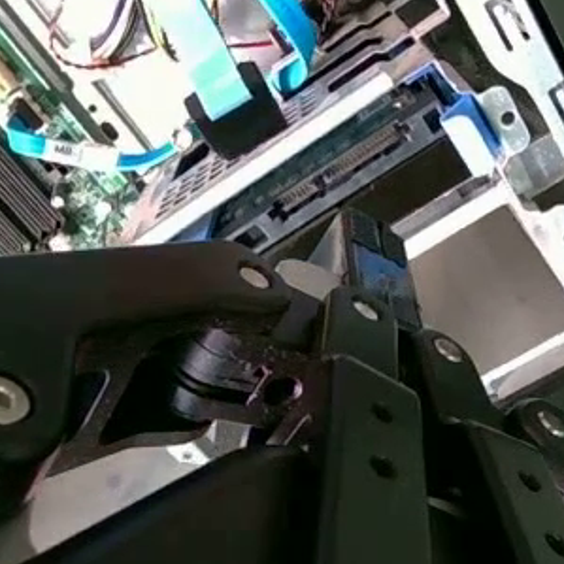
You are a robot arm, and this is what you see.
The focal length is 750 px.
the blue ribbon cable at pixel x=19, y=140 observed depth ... 0.271 m
